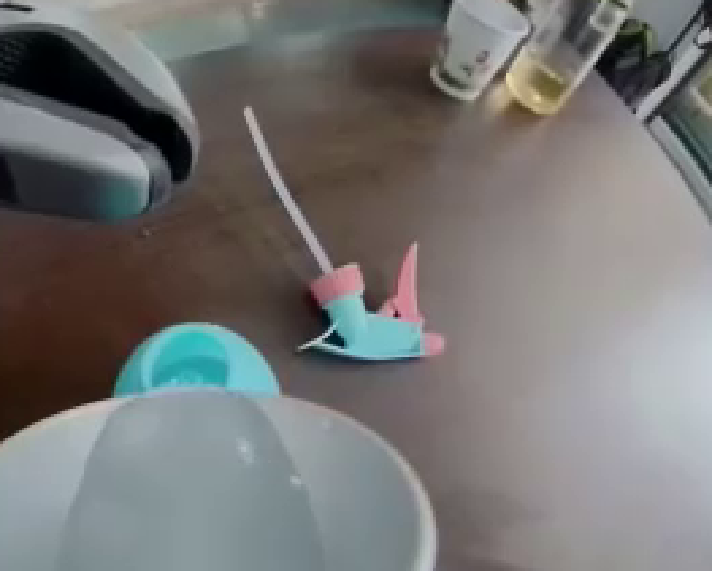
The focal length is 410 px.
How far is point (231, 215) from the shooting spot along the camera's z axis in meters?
0.282

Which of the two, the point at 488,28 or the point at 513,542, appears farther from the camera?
the point at 488,28

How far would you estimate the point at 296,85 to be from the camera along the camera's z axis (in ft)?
1.208

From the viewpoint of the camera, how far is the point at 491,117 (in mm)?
428

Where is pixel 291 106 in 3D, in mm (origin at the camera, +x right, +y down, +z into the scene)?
(-49, -158, 352)

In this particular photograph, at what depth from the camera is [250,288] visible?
0.261m

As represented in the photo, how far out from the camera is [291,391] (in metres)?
0.240

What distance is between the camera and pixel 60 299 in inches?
8.43

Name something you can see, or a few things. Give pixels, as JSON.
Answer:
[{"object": "container", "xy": [196, 363]}, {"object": "cup", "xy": [185, 529]}]

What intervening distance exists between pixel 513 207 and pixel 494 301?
0.333 feet

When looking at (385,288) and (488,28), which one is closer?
(385,288)

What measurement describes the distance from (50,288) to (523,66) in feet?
1.632

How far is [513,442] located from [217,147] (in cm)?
30.3

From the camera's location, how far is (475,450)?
264 millimetres

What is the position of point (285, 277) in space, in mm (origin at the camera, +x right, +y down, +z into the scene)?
(-46, -6, 273)

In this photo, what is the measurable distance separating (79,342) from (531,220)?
37.3 centimetres

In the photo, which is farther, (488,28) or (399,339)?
(488,28)

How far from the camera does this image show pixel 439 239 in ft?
1.083
